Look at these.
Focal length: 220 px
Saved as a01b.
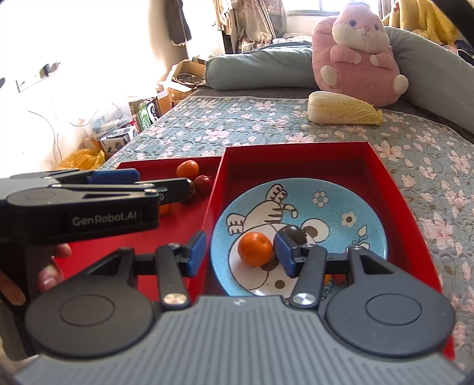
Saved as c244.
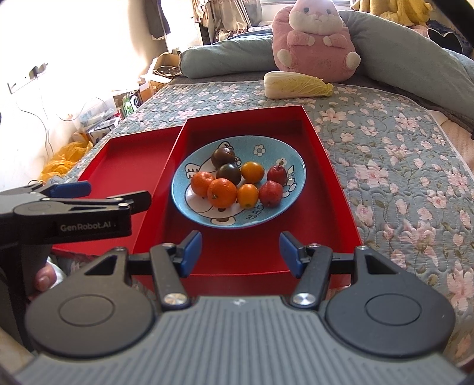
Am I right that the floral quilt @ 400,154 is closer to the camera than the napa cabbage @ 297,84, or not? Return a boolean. True
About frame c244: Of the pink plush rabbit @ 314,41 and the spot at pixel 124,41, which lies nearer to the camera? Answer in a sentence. The nearer to the camera, of the pink plush rabbit @ 314,41 and the spot at pixel 124,41, is the pink plush rabbit @ 314,41.
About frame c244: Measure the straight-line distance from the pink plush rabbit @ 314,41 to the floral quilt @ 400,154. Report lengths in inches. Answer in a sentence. The vector from the pink plush rabbit @ 314,41 to the floral quilt @ 400,154 has a length of 18.9 inches.
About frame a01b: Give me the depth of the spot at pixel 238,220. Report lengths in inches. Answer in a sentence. The spot at pixel 238,220 is at a depth of 11.1 inches.
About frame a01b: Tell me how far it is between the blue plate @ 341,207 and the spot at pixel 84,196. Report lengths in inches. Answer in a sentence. The distance separating the blue plate @ 341,207 and the spot at pixel 84,196 is roughly 11.1 inches.
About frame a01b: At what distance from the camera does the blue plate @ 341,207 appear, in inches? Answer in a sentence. The blue plate @ 341,207 lies at roughly 10.8 inches from the camera.
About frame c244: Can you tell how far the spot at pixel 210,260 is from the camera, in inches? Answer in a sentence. Measured from the camera, the spot at pixel 210,260 is 9.8 inches away.
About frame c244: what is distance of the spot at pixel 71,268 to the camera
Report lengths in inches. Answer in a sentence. The range from the camera to the spot at pixel 71,268 is 9.6 inches.
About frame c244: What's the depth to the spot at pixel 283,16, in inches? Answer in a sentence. The distance between the lens and the spot at pixel 283,16 is 25.2 inches.
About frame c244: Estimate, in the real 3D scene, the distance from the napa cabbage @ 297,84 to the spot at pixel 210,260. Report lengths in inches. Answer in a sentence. The vector from the napa cabbage @ 297,84 to the spot at pixel 210,260 has a length of 20.1 inches.
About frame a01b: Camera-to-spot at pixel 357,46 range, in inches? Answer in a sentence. The camera sees the spot at pixel 357,46 at a depth of 19.3 inches.
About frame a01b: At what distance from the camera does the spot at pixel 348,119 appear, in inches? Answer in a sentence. The distance from the camera to the spot at pixel 348,119 is 18.6 inches.
